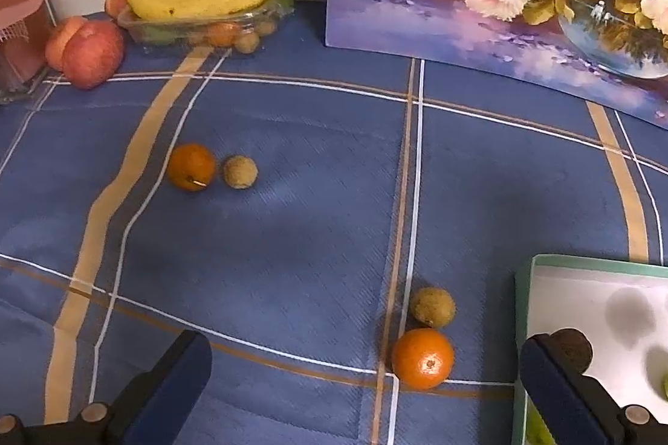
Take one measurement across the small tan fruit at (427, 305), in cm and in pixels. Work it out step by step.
Real span ≈ 2.9 cm
Edge pixels: (410, 301), (456, 313)
Span in the image = √((456 - 410)² + (313 - 301)²) = 48 px
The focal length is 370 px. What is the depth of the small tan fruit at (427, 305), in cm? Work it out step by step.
Depth = focal length × real span / span in the image = 370 × 2.9 / 48 = 22.4 cm
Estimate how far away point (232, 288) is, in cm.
22.8
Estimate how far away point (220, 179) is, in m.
0.264
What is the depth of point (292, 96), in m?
0.306
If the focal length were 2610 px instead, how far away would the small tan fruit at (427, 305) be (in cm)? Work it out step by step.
Depth = focal length × real span / span in the image = 2610 × 2.9 / 48 = 157.7 cm
